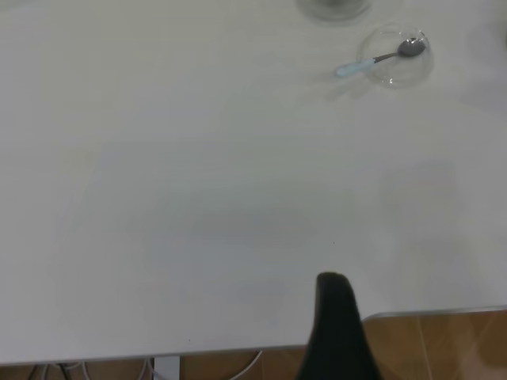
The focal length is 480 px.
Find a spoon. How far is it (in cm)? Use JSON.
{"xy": [410, 47], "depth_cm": 59.0}
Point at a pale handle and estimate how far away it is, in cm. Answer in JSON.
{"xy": [344, 70], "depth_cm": 57.9}
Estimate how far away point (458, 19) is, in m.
0.61
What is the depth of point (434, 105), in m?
0.56
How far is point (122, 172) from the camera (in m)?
0.53
